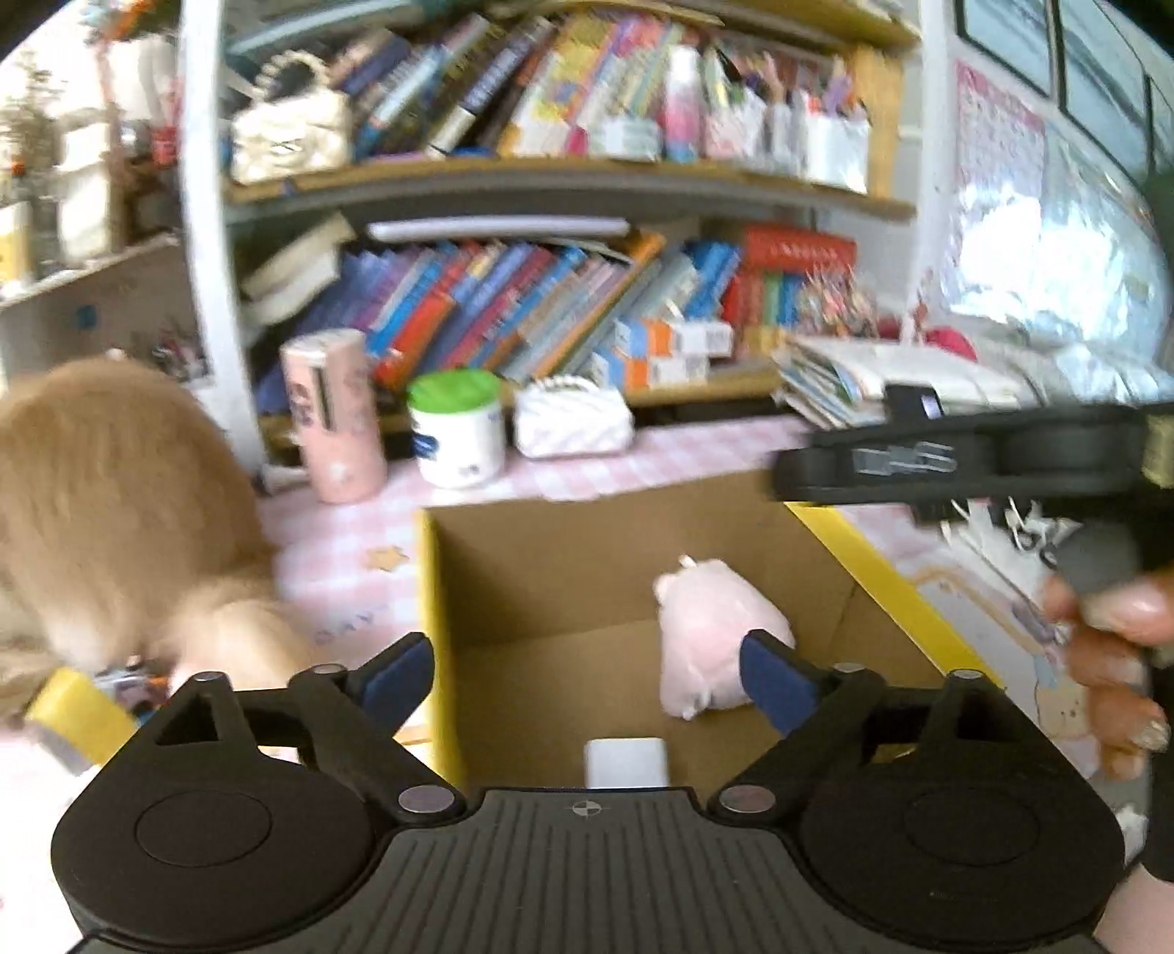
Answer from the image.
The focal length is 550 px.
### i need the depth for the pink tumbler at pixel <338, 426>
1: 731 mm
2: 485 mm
2

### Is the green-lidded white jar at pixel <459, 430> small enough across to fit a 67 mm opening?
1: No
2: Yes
1

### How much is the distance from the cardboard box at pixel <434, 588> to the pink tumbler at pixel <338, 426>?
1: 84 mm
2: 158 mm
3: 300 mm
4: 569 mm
3

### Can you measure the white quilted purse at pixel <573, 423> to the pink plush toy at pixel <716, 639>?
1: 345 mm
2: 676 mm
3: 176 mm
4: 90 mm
1

